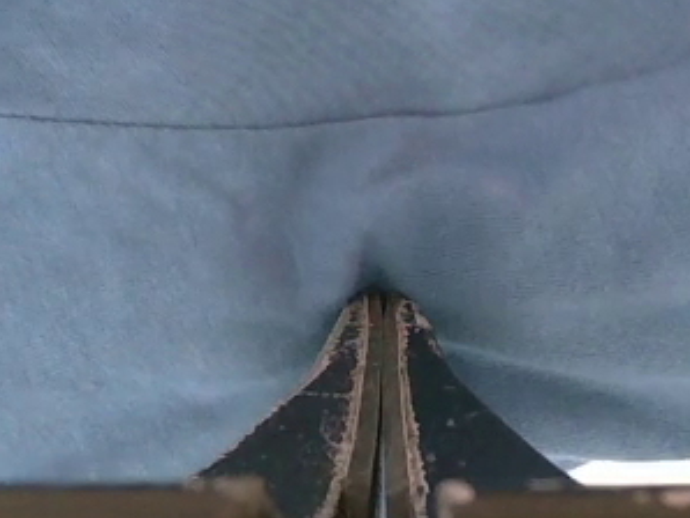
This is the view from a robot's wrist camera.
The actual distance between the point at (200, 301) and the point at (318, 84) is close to 4.0 centimetres.
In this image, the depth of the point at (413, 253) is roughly 14.3 centimetres.
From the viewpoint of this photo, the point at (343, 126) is 14.4 centimetres away.
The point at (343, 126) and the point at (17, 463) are 8.0 centimetres apart.
